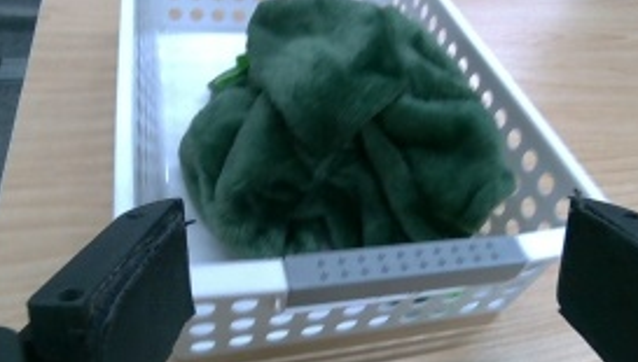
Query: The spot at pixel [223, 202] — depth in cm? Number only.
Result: 20.0
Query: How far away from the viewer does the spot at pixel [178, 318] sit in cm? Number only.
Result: 9.1
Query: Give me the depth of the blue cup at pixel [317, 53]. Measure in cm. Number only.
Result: Blue cup not visible
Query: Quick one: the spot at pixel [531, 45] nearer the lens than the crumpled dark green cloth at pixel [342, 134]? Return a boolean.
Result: False
